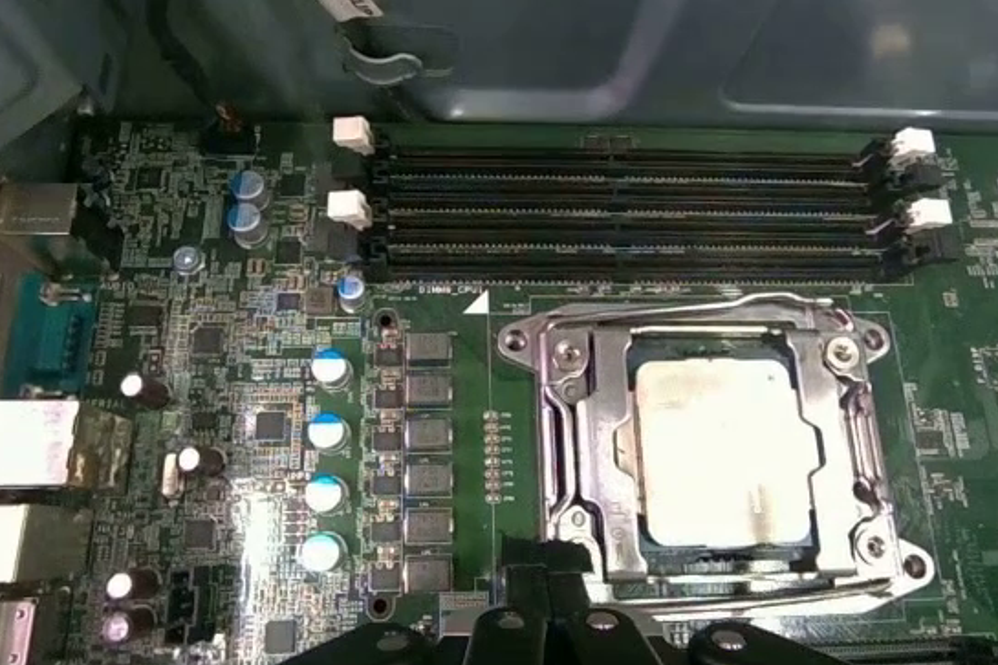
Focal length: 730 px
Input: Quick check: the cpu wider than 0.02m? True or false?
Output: true
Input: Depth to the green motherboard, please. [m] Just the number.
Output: 0.170
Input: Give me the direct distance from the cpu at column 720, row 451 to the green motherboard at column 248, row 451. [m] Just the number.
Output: 0.111
